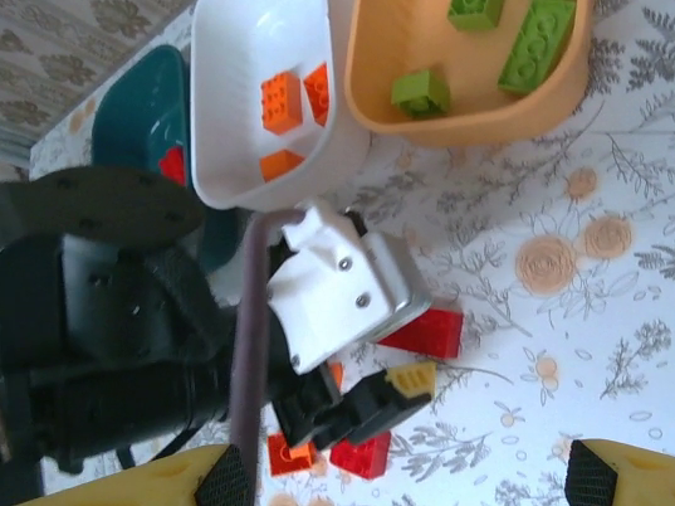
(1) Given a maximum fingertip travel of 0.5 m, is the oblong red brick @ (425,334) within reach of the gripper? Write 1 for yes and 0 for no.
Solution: 1
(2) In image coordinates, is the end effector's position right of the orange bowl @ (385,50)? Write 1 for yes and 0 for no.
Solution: 1
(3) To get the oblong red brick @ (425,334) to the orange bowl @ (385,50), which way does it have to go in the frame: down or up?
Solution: Up.
